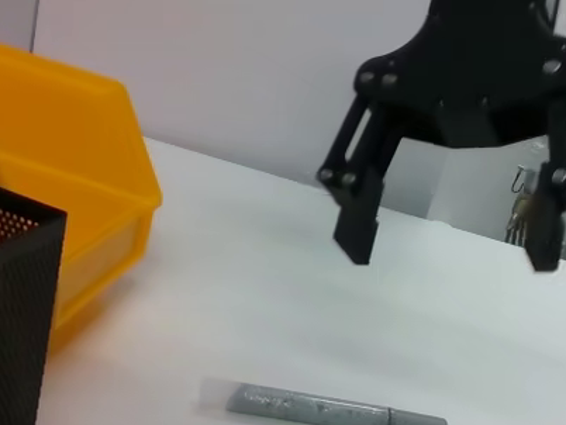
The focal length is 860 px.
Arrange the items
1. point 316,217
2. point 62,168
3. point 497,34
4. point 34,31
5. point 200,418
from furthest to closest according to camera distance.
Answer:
point 34,31
point 316,217
point 62,168
point 200,418
point 497,34

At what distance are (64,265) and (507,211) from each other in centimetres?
221.7

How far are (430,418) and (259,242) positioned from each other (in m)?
0.242

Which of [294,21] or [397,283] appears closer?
[397,283]

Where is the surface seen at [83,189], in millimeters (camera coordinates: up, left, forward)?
(13, 115, 510)

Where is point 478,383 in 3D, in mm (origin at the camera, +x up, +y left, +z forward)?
(-106, -120, 518)

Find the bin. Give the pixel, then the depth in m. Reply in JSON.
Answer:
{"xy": [20, 149], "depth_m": 0.515}

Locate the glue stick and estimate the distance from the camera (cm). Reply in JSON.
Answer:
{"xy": [337, 413], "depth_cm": 43.1}

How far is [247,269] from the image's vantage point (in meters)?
0.598

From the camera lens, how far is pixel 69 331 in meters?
0.468

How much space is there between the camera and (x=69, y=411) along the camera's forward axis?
0.402 m

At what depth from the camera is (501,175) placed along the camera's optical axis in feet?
8.095

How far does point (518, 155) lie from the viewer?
2.433m

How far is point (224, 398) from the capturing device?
43.9cm

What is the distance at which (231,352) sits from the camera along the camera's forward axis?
1.592 ft

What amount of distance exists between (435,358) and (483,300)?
0.122m

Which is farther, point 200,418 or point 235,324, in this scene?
point 235,324

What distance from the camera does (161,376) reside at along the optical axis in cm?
44.7

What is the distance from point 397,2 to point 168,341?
1.375ft
